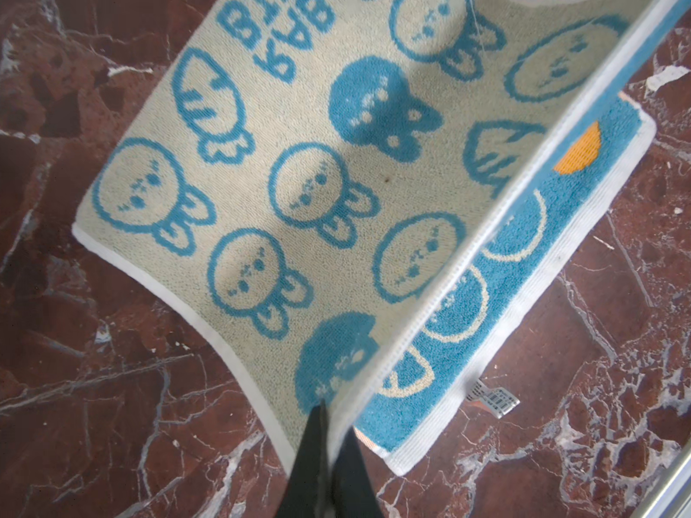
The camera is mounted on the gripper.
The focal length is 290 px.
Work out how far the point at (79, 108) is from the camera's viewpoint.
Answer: 17.0 cm, roughly.
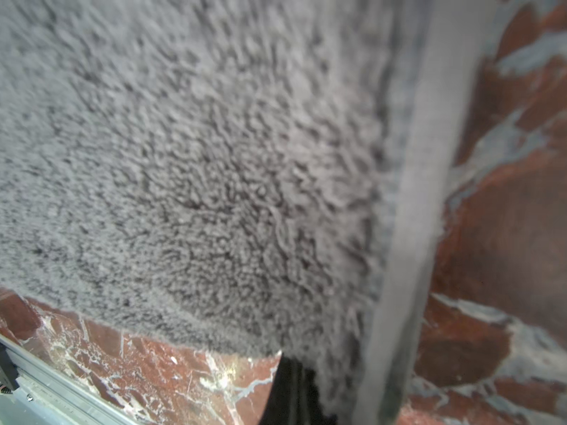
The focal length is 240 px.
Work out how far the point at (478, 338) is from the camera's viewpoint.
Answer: 6.5 cm, roughly.
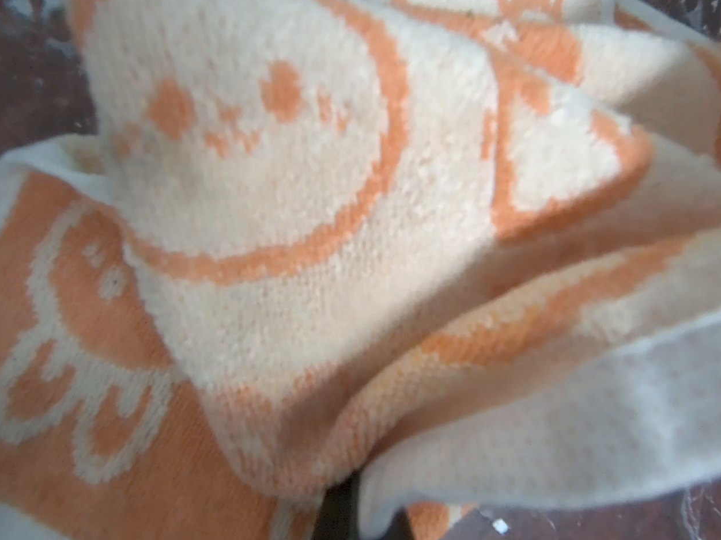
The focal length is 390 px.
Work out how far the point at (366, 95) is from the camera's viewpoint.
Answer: 5.5 cm, roughly.
